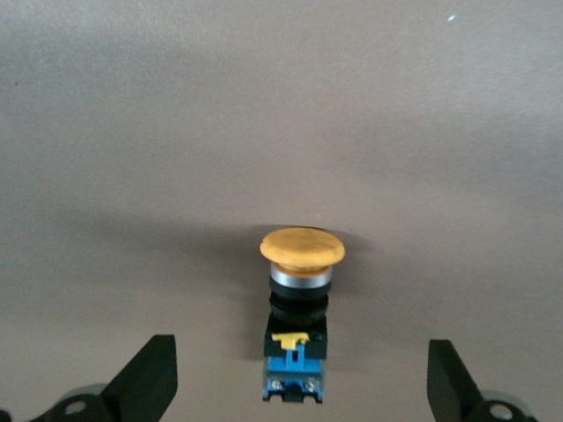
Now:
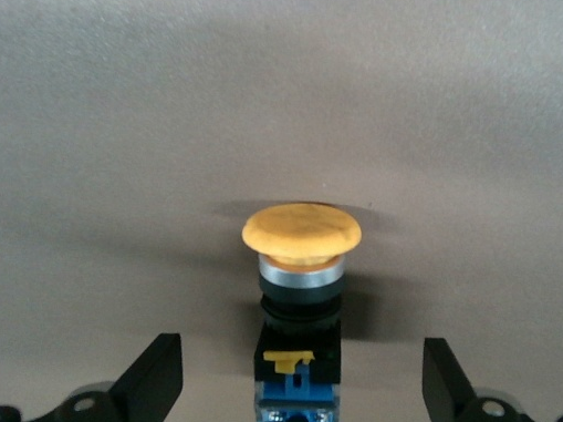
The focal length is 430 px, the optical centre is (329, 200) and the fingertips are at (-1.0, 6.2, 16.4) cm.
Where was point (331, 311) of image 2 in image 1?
[323, 305]
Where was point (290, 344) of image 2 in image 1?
[290, 329]
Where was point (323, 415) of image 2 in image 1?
[312, 384]
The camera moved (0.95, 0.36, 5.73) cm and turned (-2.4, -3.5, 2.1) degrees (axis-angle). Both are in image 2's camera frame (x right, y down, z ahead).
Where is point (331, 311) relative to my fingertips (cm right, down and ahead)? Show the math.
Same point in image 1: (323, 305)
Lens distortion: small
Corrected for the turn = (323, 305) rotated by (2.4, 3.5, -2.1) degrees = (353, 286)
Shift in y = 286 - 311 = -25 px
Pixels from centre = 286 - 200 = 86 px
Depth = (focal length * move down - pixels from centre * move ahead) / shift = (430 * 0.36 - 86 * 5.73) / (-25) = (154.8 - 492.78) / (-25) = -337.98 / (-25) = 13.5 cm
Right of the camera = (x - centre x) * depth / focal length = (331 - 329) * 13.5 / 430 = 0.1 cm
Down from the camera = (y - centre y) * depth / focal length = (311 - 200) * 13.5 / 430 = 3.5 cm
From the fingertips = (right, down, depth) - fingertips = (0.1, 3.5, 13.5) - (-1.0, 6.2, 16.4) = (1.1, -2.7, -2.9) cm
If I closed now, would that point be between the fingertips? no
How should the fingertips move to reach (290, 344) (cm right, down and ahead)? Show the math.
Same point in image 1: (290, 329)
Lens distortion: small
Corrected for the turn = (290, 329) rotated by (2.4, 3.5, -2.1) degrees = (321, 310)
Shift in y = 310 - 344 = -34 px
Pixels from centre = 310 - 200 = 110 px
Depth = (focal length * move down - pixels from centre * move ahead) / shift = (430 * 0.36 - 110 * 5.73) / (-34) = (154.8 - 630.3) / (-34) = -475.5 / (-34) = 14.0 cm
Right of the camera = (x - centre x) * depth / focal length = (290 - 329) * 14.0 / 430 = -1.3 cm
Down from the camera = (y - centre y) * depth / focal length = (344 - 200) * 14.0 / 430 = 4.7 cm
From the fingertips = (right, down, depth) - fingertips = (-1.3, 4.7, 14.0) - (-1.0, 6.2, 16.4) = (-0.3, -1.5, -2.4) cm
If I closed now, would that point be between the fingertips? maybe
